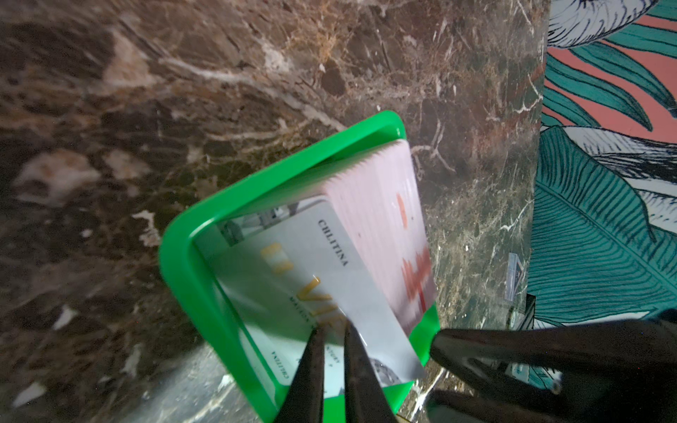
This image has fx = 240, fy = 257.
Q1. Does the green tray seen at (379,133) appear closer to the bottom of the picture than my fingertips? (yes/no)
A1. No.

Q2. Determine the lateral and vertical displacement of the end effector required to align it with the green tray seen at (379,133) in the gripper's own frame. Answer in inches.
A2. To center the green tray seen at (379,133) on the tool axis, the gripper moves 0.8 inches right and 2.7 inches up.

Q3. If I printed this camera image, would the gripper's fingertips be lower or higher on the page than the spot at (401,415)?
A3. The gripper's fingertips are higher in the camera image.

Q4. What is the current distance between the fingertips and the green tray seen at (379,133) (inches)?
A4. From the end effector fingertips to the green tray it is 3.1 inches.

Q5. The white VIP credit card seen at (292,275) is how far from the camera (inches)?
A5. The distance from the camera to the white VIP credit card seen at (292,275) is 3.3 inches.

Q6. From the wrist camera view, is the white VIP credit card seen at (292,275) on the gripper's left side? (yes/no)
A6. yes

